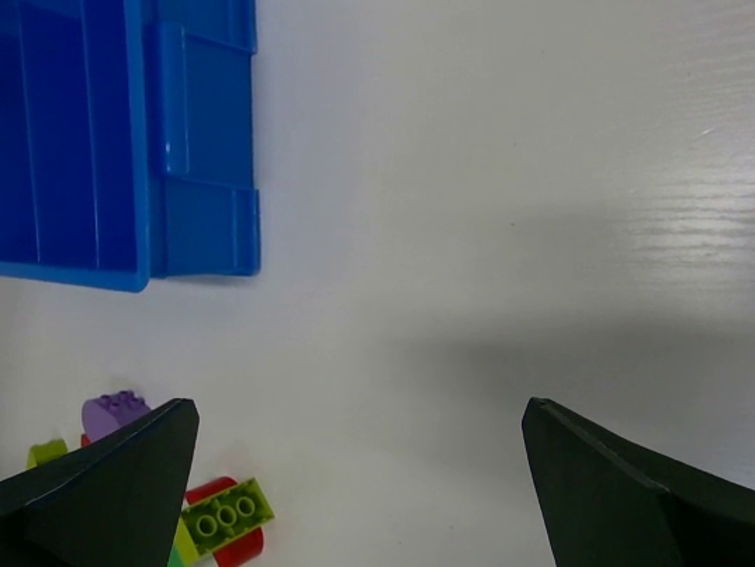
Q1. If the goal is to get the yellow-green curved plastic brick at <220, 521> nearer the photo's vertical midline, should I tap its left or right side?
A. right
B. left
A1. B

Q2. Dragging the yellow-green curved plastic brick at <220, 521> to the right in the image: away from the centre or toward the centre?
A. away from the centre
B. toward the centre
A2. B

